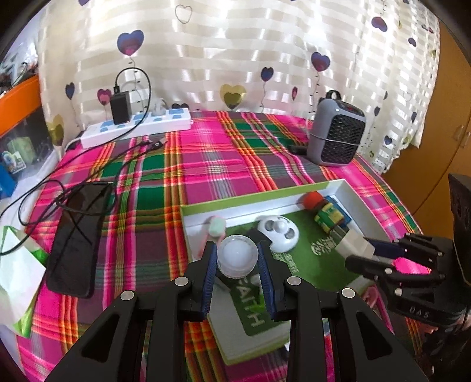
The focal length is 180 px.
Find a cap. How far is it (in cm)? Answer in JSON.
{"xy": [237, 260], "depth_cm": 10.9}
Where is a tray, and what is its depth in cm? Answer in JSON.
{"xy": [265, 203], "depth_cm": 20.8}
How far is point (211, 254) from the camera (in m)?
0.102
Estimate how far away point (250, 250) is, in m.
0.113
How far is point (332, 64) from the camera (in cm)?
36.9
